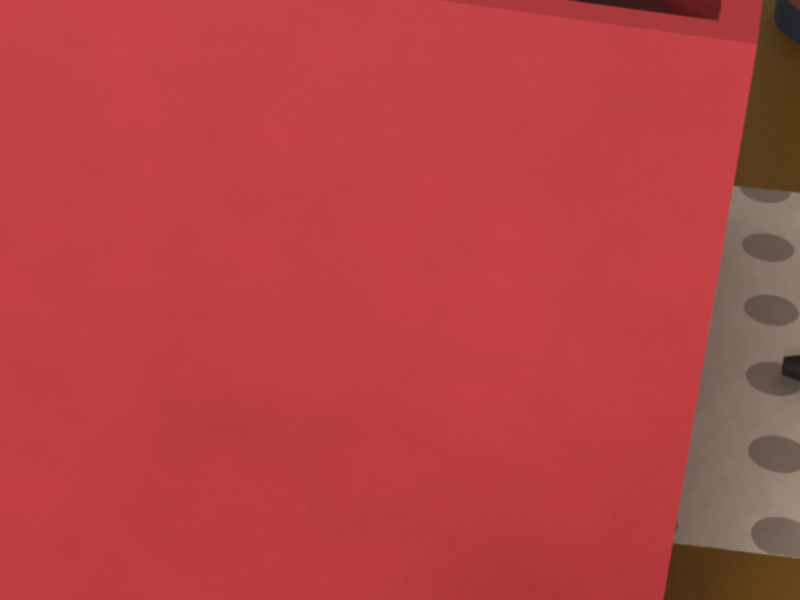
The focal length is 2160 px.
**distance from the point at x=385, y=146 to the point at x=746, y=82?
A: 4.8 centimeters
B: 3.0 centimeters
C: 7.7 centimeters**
C

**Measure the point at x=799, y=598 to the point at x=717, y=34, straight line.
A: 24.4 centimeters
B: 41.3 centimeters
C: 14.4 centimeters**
A

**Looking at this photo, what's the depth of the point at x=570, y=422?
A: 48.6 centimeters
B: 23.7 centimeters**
A

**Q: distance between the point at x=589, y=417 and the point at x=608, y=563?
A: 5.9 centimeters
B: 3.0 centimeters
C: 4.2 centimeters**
C

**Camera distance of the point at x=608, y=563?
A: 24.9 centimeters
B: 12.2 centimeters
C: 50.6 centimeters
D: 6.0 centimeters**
C

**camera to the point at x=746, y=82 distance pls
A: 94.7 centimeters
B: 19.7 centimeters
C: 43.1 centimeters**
C

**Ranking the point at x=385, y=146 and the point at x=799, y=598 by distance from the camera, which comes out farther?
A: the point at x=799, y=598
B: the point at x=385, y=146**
A

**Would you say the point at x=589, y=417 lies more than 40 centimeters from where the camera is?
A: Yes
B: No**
A

